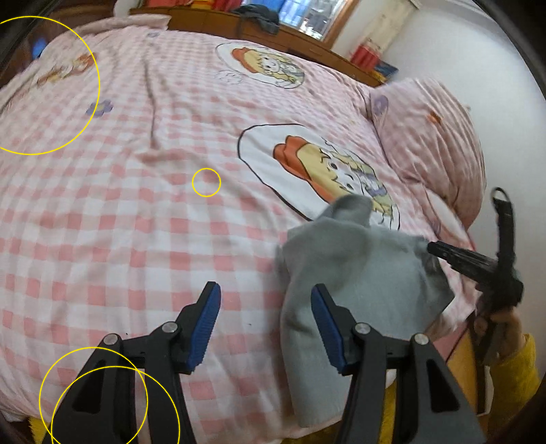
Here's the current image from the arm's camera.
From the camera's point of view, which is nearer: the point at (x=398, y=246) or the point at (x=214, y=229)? The point at (x=214, y=229).
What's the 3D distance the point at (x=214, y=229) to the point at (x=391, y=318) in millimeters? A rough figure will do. 217 mm.
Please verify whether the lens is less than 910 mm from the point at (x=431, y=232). Yes.
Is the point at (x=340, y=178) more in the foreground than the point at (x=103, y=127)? No.
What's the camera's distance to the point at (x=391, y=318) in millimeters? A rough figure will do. 193 mm.
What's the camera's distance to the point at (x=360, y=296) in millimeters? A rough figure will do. 190 mm.
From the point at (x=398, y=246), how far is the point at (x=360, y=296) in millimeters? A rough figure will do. 119 mm.
